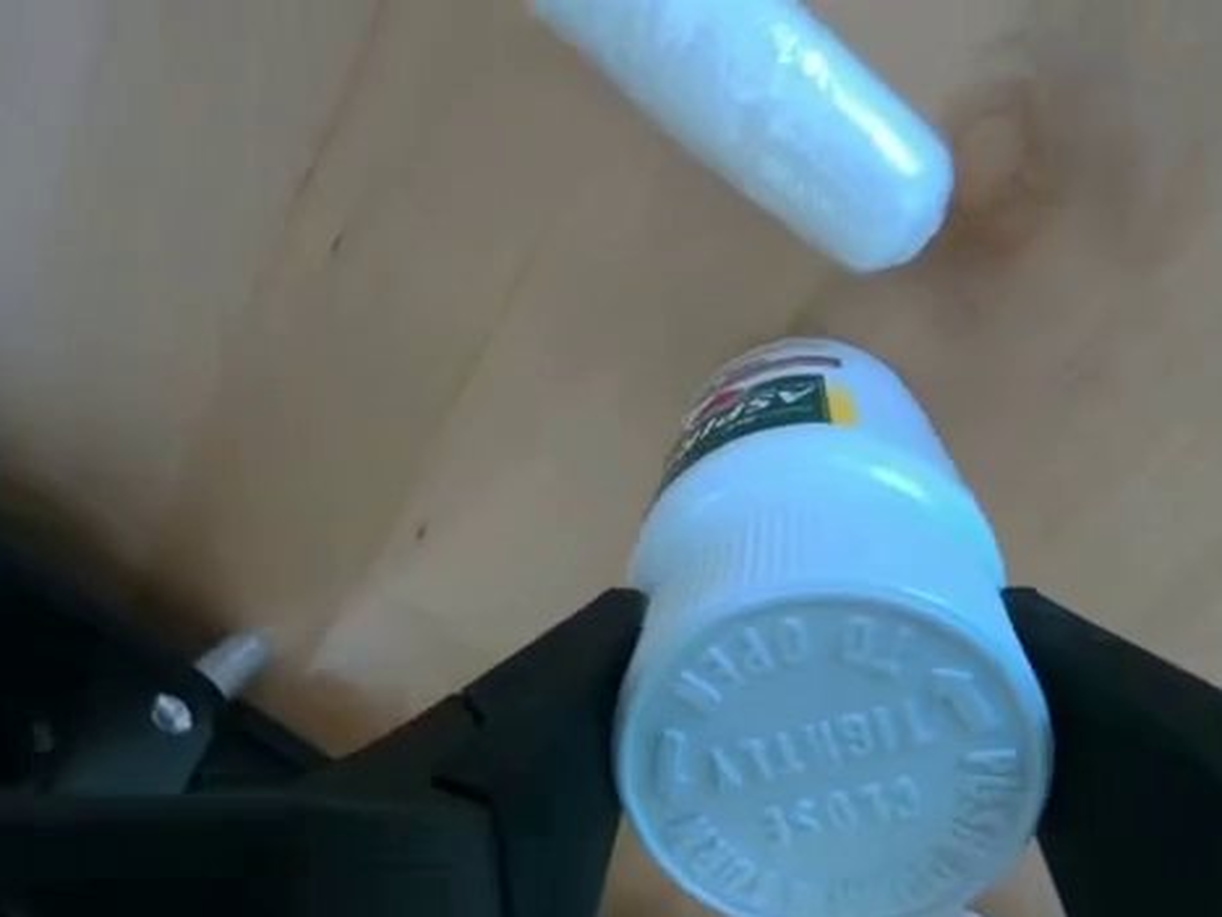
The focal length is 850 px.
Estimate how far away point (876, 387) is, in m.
0.123
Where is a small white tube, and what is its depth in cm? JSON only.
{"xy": [735, 69], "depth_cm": 10.5}
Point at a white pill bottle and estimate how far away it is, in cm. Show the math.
Position in the image: (834, 722)
Opposite edges: (644, 633), (1019, 643)
Apparent size = sqrt((1019 - 644)^2 + (643 - 633)^2) = 375 px
Physical size: about 3.5 cm
Distance from the camera = focal length * physical size / apparent size = 850 * 3.5 / 375 = 7.9 cm
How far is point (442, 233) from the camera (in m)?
0.144
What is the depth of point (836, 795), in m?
0.081
